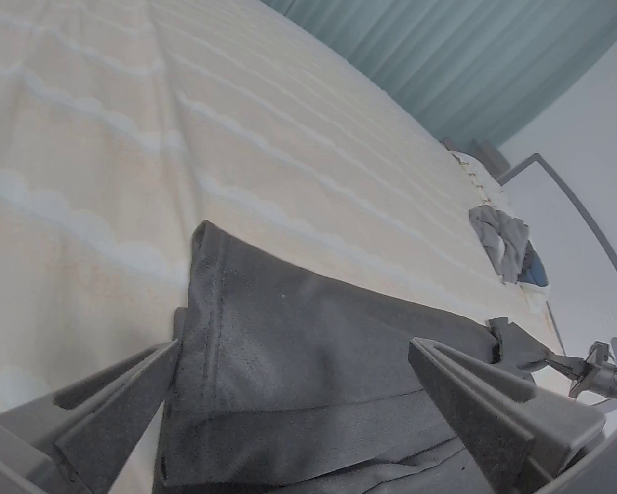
range to the spot at pixel x=334, y=73 (cm) = 58.4
range the spot at pixel x=172, y=253 to the spot at pixel x=334, y=73 (cm) = 67.6
distant one of the spot at pixel x=172, y=253, the spot at pixel x=375, y=13 = spot at pixel x=375, y=13
the spot at pixel x=192, y=180 minus the spot at pixel x=141, y=232 depth (cm) = 2.7
the spot at pixel x=156, y=281 depth estimate (cm) = 11.1
depth of the spot at pixel x=83, y=118 (cm) = 11.1
